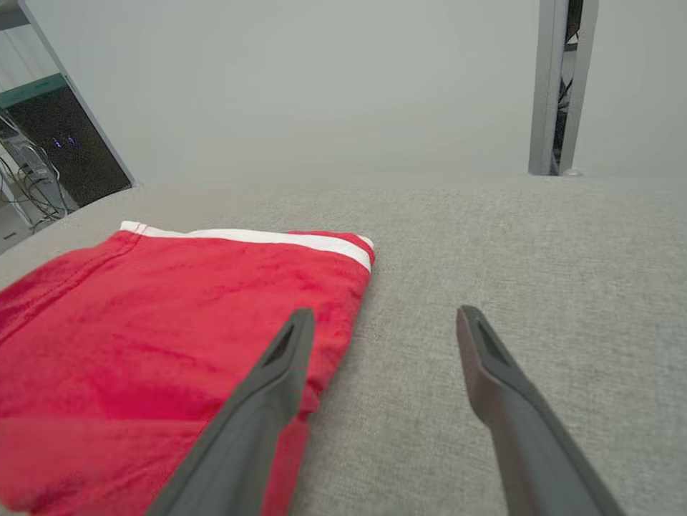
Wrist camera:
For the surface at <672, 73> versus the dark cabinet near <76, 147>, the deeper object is the dark cabinet near <76, 147>.
